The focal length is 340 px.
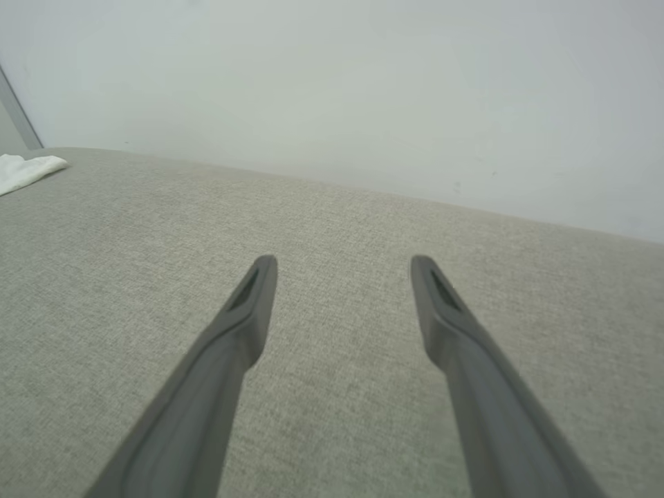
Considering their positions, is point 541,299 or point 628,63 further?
point 628,63

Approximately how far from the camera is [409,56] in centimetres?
37.6

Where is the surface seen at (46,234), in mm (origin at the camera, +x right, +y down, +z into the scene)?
(-226, -11, 266)

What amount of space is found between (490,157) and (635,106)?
0.475ft

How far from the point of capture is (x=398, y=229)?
25.7 cm

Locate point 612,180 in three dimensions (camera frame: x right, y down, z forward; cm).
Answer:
(31.4, -7.6, 36.0)

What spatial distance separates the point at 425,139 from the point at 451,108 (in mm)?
48

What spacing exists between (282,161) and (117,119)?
370 mm

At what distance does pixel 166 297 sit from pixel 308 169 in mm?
359

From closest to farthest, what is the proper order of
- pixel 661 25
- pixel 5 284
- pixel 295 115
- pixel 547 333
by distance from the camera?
pixel 547 333, pixel 5 284, pixel 661 25, pixel 295 115

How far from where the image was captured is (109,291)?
0.208 meters

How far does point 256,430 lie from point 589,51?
1.382 feet

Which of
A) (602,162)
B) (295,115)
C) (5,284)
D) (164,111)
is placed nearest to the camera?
(5,284)

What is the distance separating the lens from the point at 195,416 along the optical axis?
62 millimetres

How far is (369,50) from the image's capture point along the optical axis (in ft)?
1.280

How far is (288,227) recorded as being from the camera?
0.263 metres

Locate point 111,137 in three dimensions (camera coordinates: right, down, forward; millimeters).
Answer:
(-450, -227, 686)

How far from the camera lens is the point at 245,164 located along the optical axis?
22.45 inches

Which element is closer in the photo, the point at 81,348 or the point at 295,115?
the point at 81,348

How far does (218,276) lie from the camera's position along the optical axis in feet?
0.705

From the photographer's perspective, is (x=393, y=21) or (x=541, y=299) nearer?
(x=541, y=299)

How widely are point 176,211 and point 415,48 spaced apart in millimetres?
307

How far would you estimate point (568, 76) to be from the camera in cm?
32.5
